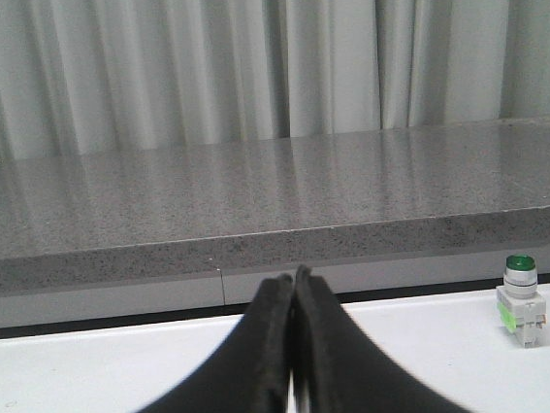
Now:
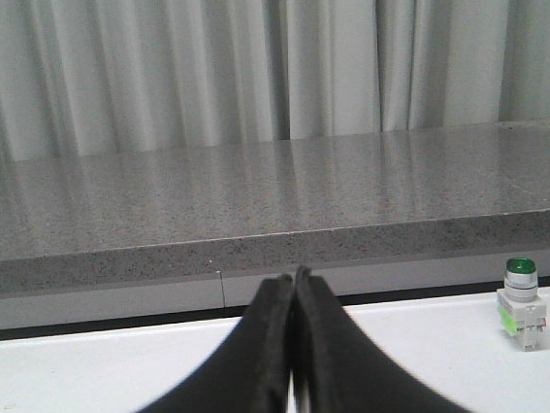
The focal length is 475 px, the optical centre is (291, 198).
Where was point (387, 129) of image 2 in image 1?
[387, 127]
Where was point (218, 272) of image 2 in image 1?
[218, 270]
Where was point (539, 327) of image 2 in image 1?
[539, 324]
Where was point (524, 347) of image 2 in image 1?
[523, 344]
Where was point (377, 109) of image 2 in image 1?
[377, 107]
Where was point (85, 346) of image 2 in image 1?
[86, 344]
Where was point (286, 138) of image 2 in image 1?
[286, 136]
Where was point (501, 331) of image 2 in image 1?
[501, 328]
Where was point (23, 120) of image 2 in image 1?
[24, 119]
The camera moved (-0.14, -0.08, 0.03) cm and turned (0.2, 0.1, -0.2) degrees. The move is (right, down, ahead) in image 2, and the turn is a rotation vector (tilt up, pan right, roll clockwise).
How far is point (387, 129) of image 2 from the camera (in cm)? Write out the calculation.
Match in image 1: (387, 127)
Lens distortion: small
Without the rotation = (387, 127) rotated by (-0.2, -0.1, 0.2) degrees = (386, 129)
Disparity in x = 386 - 387 = -1 px, too small to triangulate
Depth ≈ 111.0 cm
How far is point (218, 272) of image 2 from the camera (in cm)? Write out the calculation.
Match in image 1: (218, 270)
Lens distortion: small
Without the rotation = (218, 270) rotated by (-0.2, -0.1, 0.2) degrees = (217, 271)
Disparity in x = 217 - 218 = -1 px, too small to triangulate
Depth ≈ 52.4 cm
